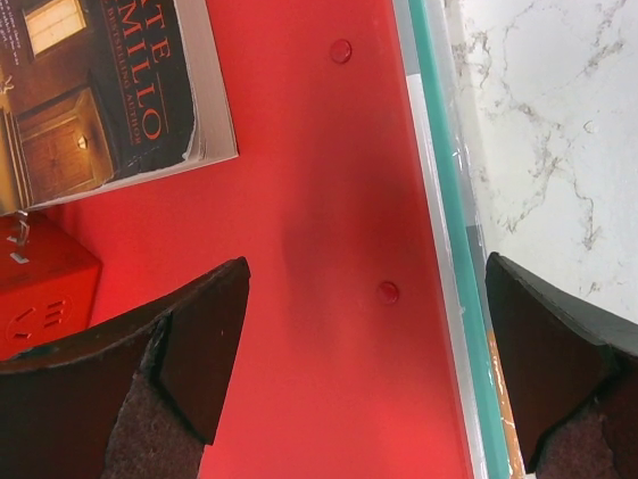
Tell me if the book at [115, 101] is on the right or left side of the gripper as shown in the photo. left
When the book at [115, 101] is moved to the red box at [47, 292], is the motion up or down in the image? down
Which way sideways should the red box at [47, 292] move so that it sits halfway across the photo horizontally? right
